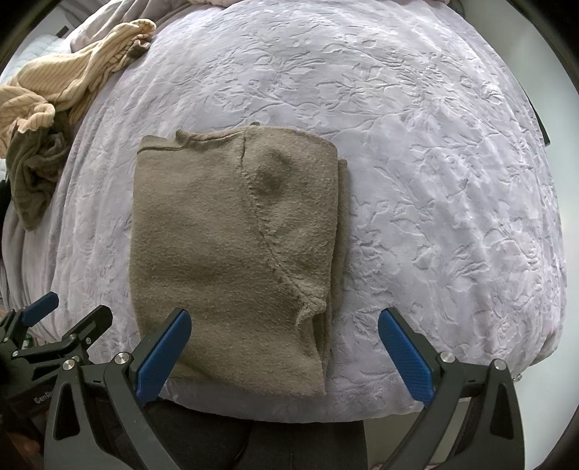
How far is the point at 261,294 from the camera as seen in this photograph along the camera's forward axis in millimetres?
195

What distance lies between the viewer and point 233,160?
8.46 inches

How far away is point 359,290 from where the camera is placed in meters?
0.201

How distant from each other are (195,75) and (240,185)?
26.6 centimetres

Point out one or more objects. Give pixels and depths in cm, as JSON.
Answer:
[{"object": "folded brown garment", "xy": [224, 246], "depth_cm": 20.0}]

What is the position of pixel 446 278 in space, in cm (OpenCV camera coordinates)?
(17.3, 3.6, 19.0)

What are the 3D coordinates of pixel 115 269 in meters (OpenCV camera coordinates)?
(-0.253, 0.036, 0.257)

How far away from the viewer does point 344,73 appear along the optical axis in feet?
0.748

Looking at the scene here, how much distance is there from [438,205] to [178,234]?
275 mm

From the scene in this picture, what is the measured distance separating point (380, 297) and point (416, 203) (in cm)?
10.6

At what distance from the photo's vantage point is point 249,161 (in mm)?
204

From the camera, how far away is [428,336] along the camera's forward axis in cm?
18.5

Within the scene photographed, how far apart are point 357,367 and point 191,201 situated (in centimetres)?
24.3

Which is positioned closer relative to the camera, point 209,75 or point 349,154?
point 349,154

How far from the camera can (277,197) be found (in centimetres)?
20.0

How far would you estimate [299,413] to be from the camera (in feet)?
0.683
